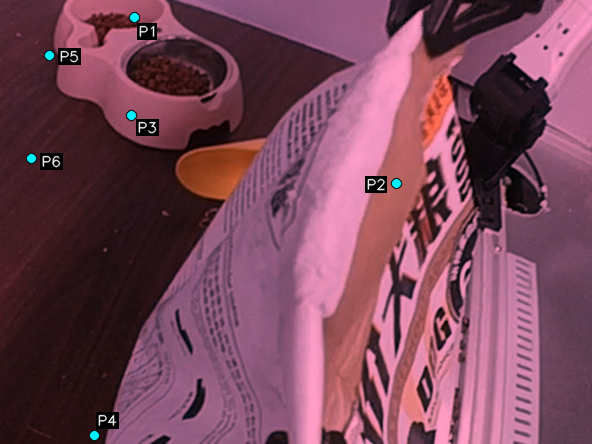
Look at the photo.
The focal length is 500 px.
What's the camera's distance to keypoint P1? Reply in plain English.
Looks like 60.8 centimetres.

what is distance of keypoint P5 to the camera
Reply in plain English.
The depth is 54.9 centimetres.

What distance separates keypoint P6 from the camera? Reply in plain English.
It's roughly 43.9 centimetres from the lens.

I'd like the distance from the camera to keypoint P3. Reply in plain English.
Somewhere near 47.2 centimetres.

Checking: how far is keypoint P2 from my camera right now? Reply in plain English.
Depth: 14.6 centimetres.

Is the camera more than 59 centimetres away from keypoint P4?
No.

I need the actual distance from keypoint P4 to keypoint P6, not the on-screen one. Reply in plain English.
Roughly 27.7 centimetres in a straight line.

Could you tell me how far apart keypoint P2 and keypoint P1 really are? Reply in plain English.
It's about 58.5 centimetres.

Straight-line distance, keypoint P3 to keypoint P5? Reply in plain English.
Best guess: 19.1 centimetres.

